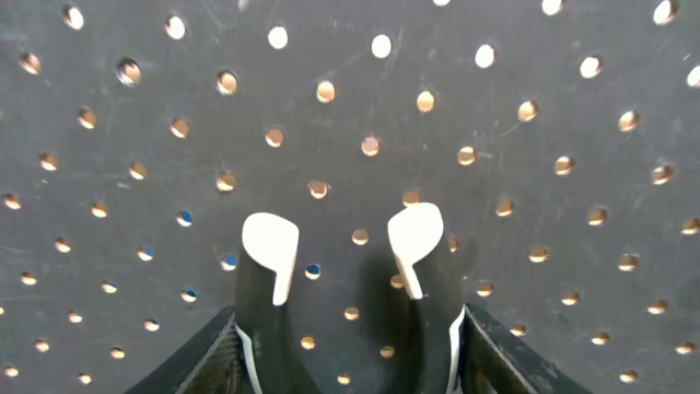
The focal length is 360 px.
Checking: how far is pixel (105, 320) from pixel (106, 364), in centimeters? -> Approx. 1.9 cm.
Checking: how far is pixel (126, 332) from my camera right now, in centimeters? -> Approx. 11.8 cm.
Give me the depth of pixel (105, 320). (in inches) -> Approx. 4.6 in.
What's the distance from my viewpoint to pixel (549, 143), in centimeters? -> Approx. 9.3 cm.
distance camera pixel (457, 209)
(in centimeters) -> Approx. 10.0 cm.
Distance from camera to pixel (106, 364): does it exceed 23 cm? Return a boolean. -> False
